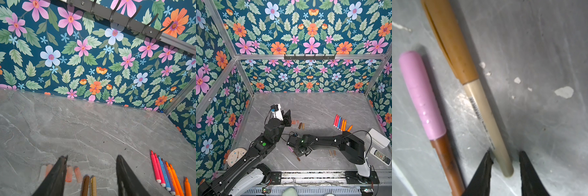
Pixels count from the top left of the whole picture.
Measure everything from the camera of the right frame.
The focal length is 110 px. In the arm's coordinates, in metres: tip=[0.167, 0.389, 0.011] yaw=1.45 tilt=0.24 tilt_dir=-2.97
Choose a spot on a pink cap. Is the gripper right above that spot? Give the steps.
Pink cap: pixel (421, 94)
Going straight down, the gripper lands at: (503, 157)
Error right in the image ≈ -0.054 m
Error up in the image ≈ 0.054 m
Image right, in the arm's axes = (cos(yaw), sin(yaw)) = (cos(1.45), sin(1.45)) = (0.121, 0.993)
Image up, in the arm's axes = (-sin(yaw), cos(yaw)) = (-0.993, 0.121)
Move = error right · image right + error up · image up = -0.054 · (0.121, 0.993) + 0.054 · (-0.993, 0.121) = (-0.060, -0.047) m
New position = tip + move = (0.167, 0.389) + (-0.060, -0.047) = (0.107, 0.342) m
Length of the move = √((-0.060)² + (-0.047)²) = 0.076 m
Lined up (within 0.02 m)? 0.076 ≥ 0.02, so no
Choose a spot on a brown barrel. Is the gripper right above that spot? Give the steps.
Brown barrel: pixel (445, 159)
Going straight down, the gripper lands at: (503, 157)
Error right in the image ≈ -0.044 m
Error up in the image ≈ 0.006 m
Image right, in the arm's axes = (cos(yaw), sin(yaw)) = (cos(1.45), sin(1.45)) = (0.121, 0.993)
Image up, in the arm's axes = (-sin(yaw), cos(yaw)) = (-0.993, 0.121)
Move = error right · image right + error up · image up = -0.044 · (0.121, 0.993) + 0.006 · (-0.993, 0.121) = (-0.011, -0.043) m
New position = tip + move = (0.167, 0.389) + (-0.011, -0.043) = (0.156, 0.346) m
Length of the move = √((-0.011)² + (-0.043)²) = 0.044 m
Lined up (within 0.02 m)? 0.044 ≥ 0.02, so no
